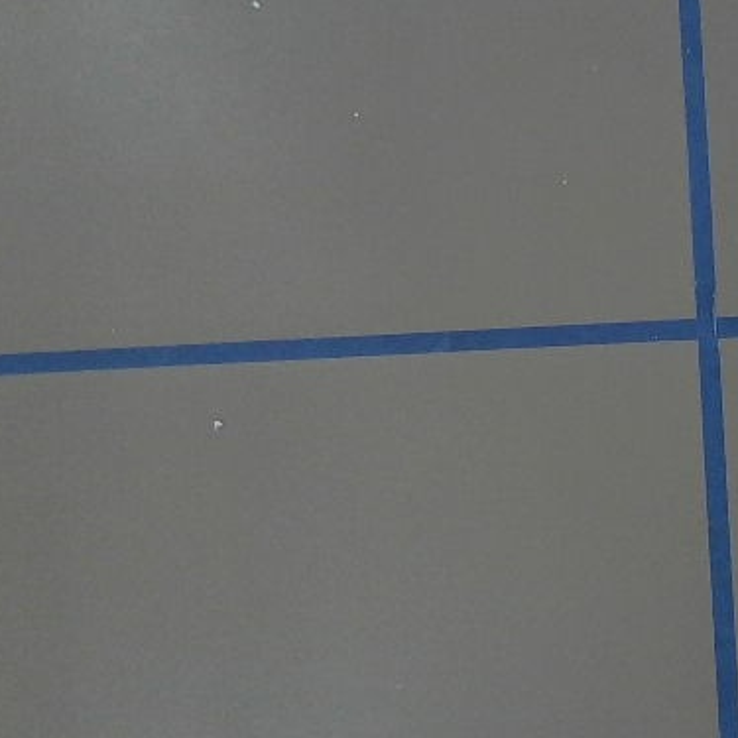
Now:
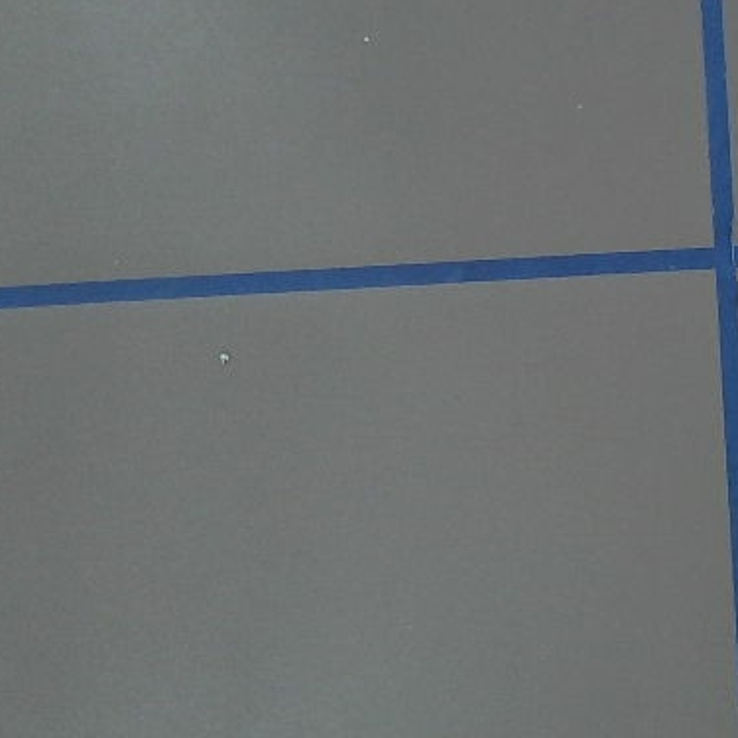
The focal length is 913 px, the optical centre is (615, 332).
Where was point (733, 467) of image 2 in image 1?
[714, 534]
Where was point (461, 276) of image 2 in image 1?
[449, 346]
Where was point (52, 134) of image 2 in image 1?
[50, 206]
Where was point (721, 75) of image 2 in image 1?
[703, 151]
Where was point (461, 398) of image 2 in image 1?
[449, 466]
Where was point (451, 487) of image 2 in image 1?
[439, 552]
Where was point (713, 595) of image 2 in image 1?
[694, 659]
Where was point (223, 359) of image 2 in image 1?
[216, 425]
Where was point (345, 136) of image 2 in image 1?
[336, 209]
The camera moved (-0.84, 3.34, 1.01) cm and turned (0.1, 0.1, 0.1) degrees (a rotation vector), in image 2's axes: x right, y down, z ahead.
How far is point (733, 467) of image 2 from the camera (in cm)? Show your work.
In image 1: (714, 534)
Lens distortion: small
Corrected for the turn = (714, 534) rotated by (-0.1, -0.1, -0.1) degrees = (713, 535)
Parallax in y = 535 - 467 = 68 px
Pixels from centre = 535 - 332 = 203 px
Depth = (focal length · move down - pixels from centre · move ahead) / parallax = (913 · 3.34 - 203 · 1.01) / 68 = (3049.42 - 205.03) / 68 = 2844.39 / 68 = 41.8 cm
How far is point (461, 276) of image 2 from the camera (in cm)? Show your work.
In image 1: (449, 346)
Lens distortion: small
Corrected for the turn = (449, 346) rotated by (-0.1, -0.1, -0.1) degrees = (447, 348)
Parallax in y = 348 - 276 = 72 px
Pixels from centre = 348 - 332 = 16 px
Depth = (focal length · move down - pixels from centre · move ahead) / parallax = (913 · 3.34 - 16 · 1.01) / 72 = (3049.42 - 16.16) / 72 = 3033.26 / 72 = 42.1 cm
